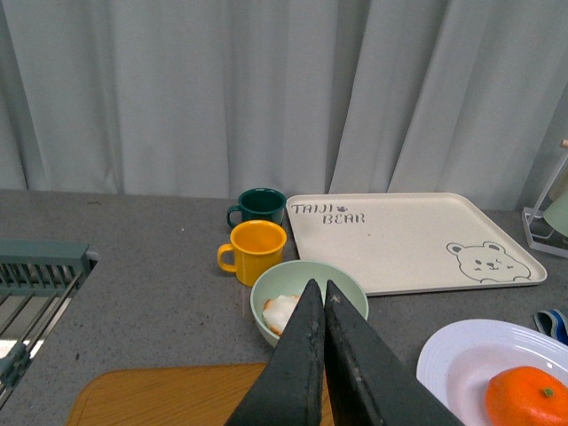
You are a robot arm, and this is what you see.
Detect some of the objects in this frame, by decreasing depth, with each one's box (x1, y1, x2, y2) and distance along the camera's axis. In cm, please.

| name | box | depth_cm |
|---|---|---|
| light green lamp | [522, 139, 568, 258] | 64.4 |
| gray curtain | [0, 0, 568, 209] | 61.9 |
| white bear tray | [287, 193, 547, 296] | 59.8 |
| dark green mug | [226, 188, 287, 228] | 58.5 |
| metal dish rack | [0, 240, 91, 409] | 55.7 |
| yellow mug | [217, 220, 287, 287] | 51.3 |
| blue striped cloth | [534, 309, 568, 345] | 46.1 |
| green bowl | [250, 260, 368, 347] | 45.7 |
| white bread bun | [263, 296, 299, 336] | 41.9 |
| white plate | [416, 320, 568, 426] | 38.5 |
| brown wooden board | [67, 364, 334, 426] | 34.3 |
| orange fruit | [485, 367, 568, 426] | 31.6 |

